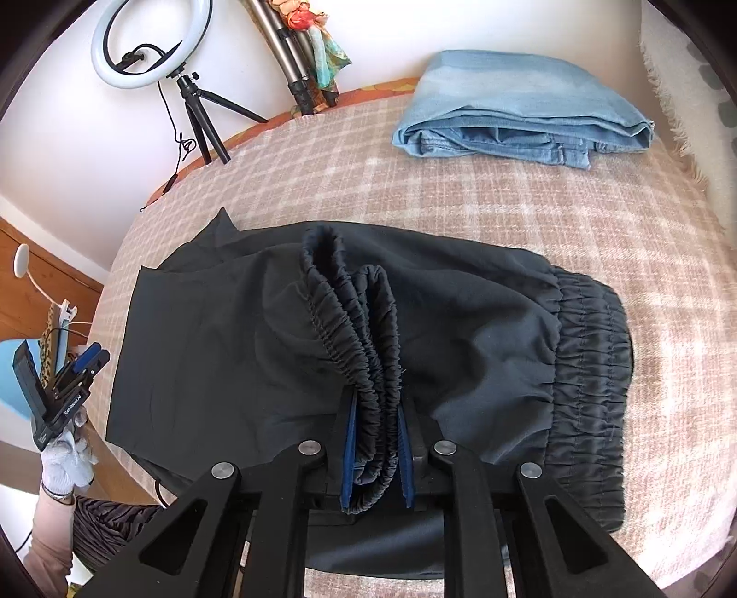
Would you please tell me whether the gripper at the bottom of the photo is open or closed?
The gripper is partly open, with its jaws on either side of the gathered dark fabric.
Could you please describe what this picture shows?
A gripper holds the gathered elastic part of a dark garment lying on a bed or similar surface with a beige plaid cover, with folded light blue denim and a ring light on a small tripod behind it, and a gloved hand holding another gripper at the left.
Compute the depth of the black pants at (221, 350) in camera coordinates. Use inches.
8.3 inches
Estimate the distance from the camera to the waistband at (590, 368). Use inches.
4.3 inches
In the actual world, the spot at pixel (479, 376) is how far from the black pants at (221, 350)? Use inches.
7.7 inches
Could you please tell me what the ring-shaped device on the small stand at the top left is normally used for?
Lighting for photos or videos
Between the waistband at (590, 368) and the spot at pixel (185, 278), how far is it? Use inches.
14.4 inches
